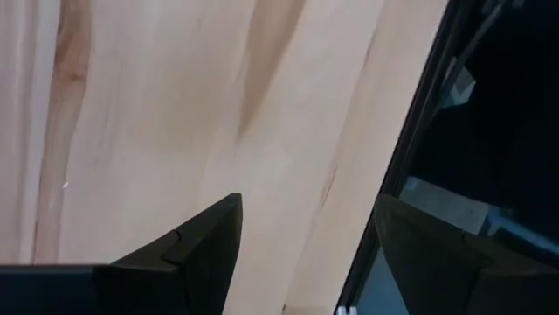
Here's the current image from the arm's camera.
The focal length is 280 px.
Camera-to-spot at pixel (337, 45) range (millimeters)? 188 mm
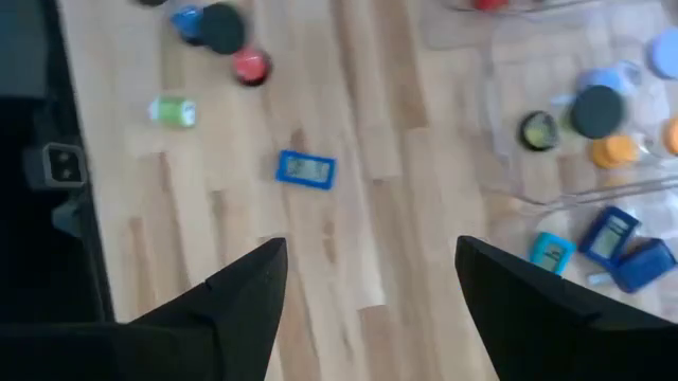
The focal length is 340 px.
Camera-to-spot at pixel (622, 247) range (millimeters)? 376 mm
